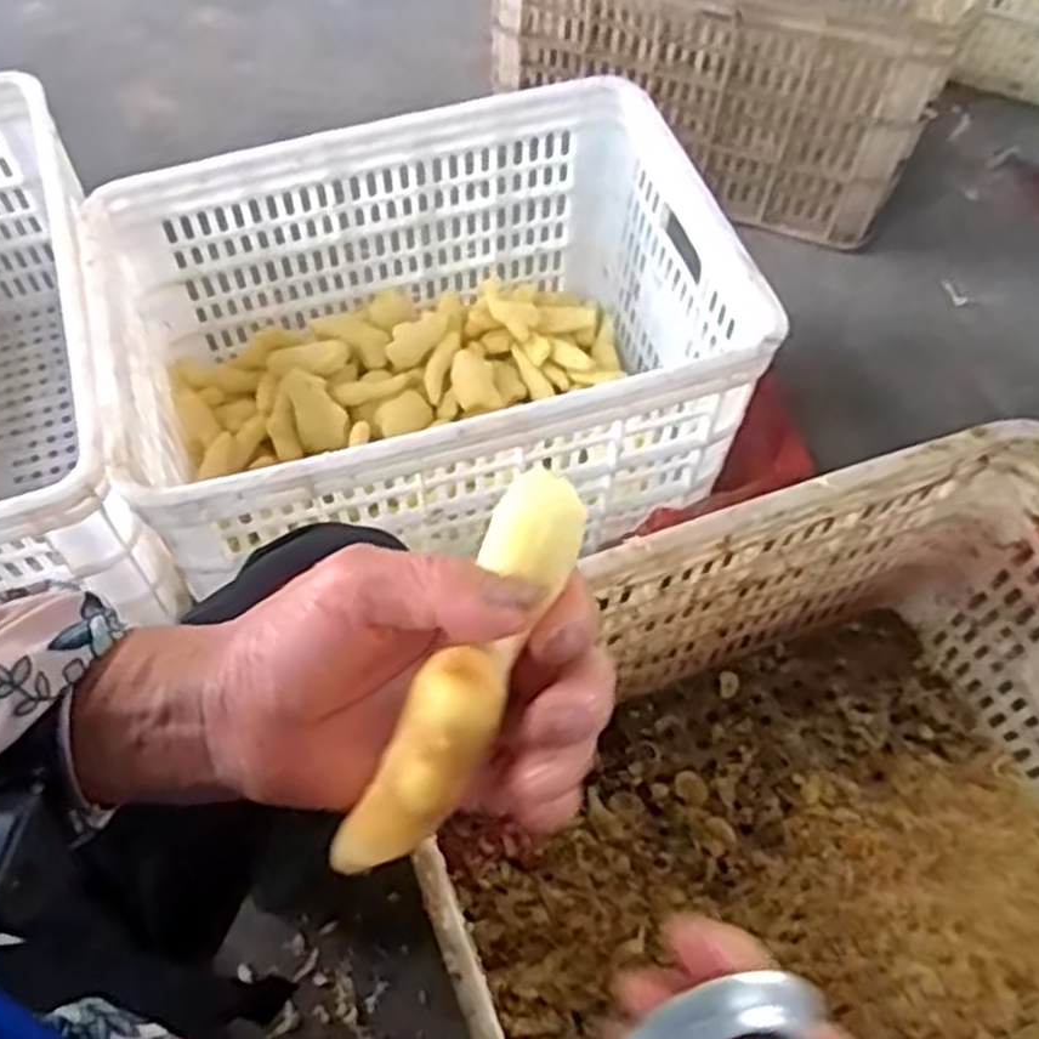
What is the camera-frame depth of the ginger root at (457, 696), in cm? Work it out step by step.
Opposite edges: (563, 476), (366, 872)
Actual size across the line of sight ≈ 12.5 cm
Apparent size = √((563 - 366)² + (872 - 476)²) = 442 px
Focal length ≈ 930 px
Distance from the camera = focal length · actual size / apparent size = 930 · 12.5 / 442 = 26.3 cm
